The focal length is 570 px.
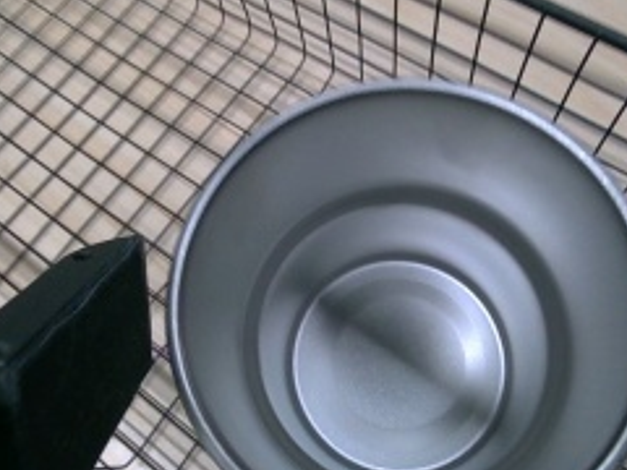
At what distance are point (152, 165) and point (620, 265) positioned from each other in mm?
161

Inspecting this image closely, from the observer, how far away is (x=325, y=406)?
0.125m

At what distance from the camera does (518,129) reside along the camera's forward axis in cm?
8.9

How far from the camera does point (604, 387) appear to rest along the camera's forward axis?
0.082m

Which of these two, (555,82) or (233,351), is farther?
(555,82)

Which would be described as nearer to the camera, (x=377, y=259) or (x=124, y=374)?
(x=124, y=374)

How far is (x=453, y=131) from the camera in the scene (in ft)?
0.317

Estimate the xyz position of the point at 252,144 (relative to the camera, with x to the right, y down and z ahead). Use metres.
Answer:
(-0.011, -0.016, 0.100)

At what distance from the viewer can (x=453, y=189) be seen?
110 millimetres

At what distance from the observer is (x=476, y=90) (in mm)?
97

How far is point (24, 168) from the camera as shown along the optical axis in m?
0.209

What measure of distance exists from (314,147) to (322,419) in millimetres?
59

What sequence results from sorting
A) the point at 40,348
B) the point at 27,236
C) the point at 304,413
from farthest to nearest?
the point at 27,236 → the point at 304,413 → the point at 40,348

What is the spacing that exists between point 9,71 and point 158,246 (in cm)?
10.3

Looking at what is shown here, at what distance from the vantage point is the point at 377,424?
4.87 inches

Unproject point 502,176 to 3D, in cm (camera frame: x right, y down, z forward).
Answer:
(3.2, -1.0, 9.6)

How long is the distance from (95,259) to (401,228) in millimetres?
68
